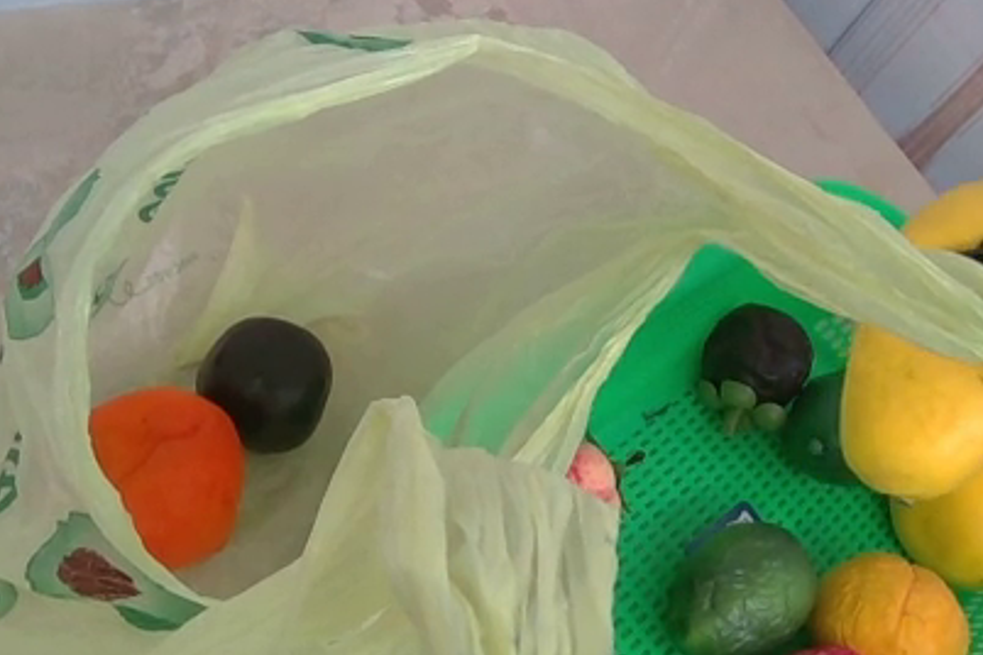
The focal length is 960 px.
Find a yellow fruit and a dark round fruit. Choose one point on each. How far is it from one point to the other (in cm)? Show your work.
Yellow fruit: pixel (886, 607), depth ≈ 44.4 cm
Dark round fruit: pixel (267, 372), depth ≈ 41.0 cm
Difference across the image ≈ 30.2 cm
Depth difference = 44.4 - 41.0 = 3.4 cm
Distance = √(difference across the image² + depth difference²) = √(30.2² + 3.4²) = 30.4 cm
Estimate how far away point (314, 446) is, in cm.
44.3
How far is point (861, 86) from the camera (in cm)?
83.3
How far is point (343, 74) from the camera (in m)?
0.23
